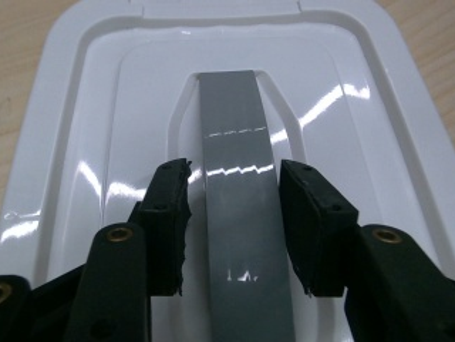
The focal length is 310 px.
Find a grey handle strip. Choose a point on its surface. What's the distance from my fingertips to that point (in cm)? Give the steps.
Where the fingertips would meet: pixel (234, 191), depth ≈ 11.4 cm
Grey handle strip: pixel (233, 121), depth ≈ 11.7 cm
Ahead = object depth - fingertip depth = 11.7 - 11.4 = 0.3 cm
Right of the fingertips ≈ 0.0 cm
Down from the fingertips ≈ -2.6 cm
Distance = sqrt(ahead^2 + right^2 + down^2) = sqrt(0.3^2 + 0.0^2 + (-2.6)^2) = 2.6 cm
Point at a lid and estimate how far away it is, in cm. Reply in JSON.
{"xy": [83, 143], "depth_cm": 13.1}
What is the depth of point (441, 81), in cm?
15.1
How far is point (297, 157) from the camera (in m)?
0.131
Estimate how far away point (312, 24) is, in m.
0.156
